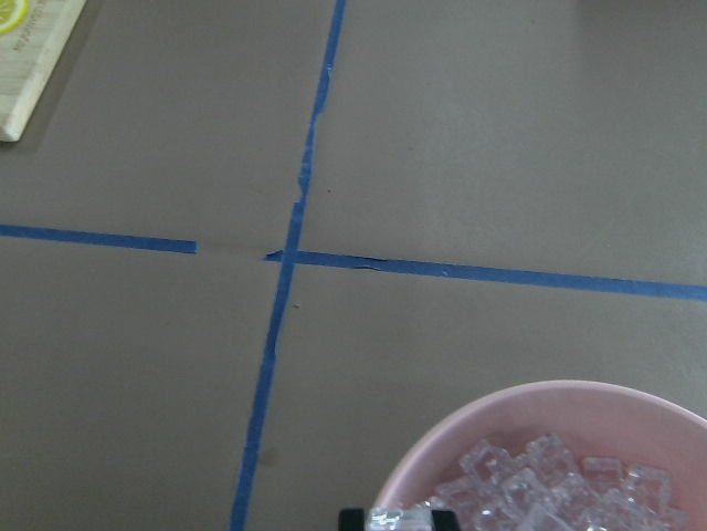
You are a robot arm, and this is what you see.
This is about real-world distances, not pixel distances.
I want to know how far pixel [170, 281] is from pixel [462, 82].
285 millimetres
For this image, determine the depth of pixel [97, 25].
493 millimetres
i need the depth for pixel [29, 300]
382 millimetres
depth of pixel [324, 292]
365 millimetres
